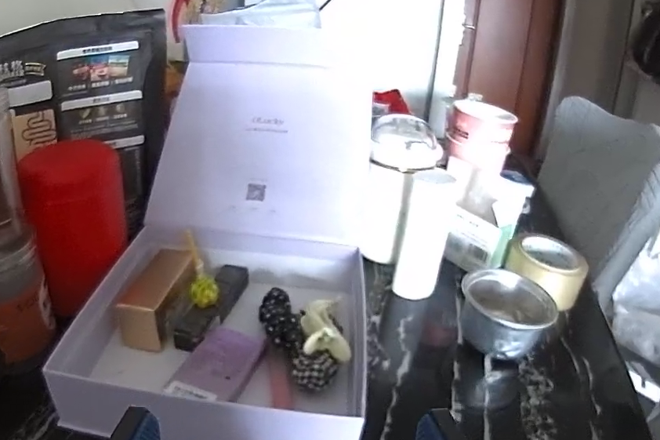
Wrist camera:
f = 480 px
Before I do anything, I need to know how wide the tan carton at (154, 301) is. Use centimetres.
4.7
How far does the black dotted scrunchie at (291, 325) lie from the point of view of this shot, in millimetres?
392
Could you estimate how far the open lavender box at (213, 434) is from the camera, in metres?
0.310
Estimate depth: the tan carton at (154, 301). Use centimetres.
38.9
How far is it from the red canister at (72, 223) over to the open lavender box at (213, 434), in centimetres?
21.6
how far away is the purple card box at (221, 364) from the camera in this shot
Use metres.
0.375
